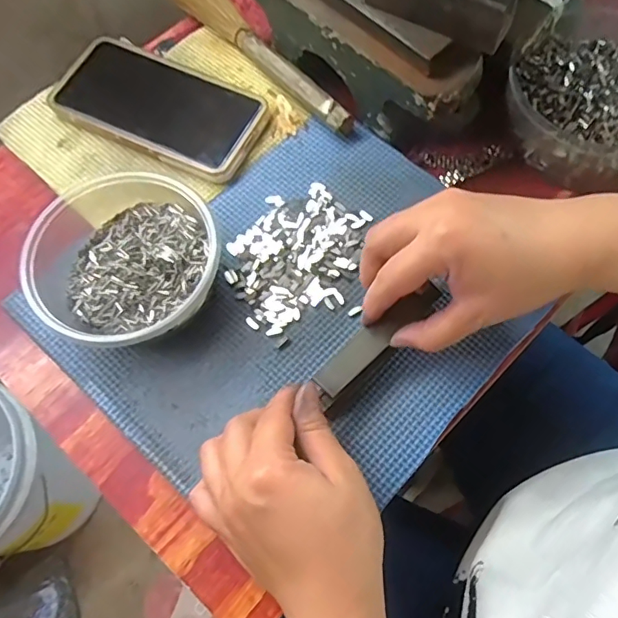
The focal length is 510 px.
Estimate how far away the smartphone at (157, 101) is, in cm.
38.4
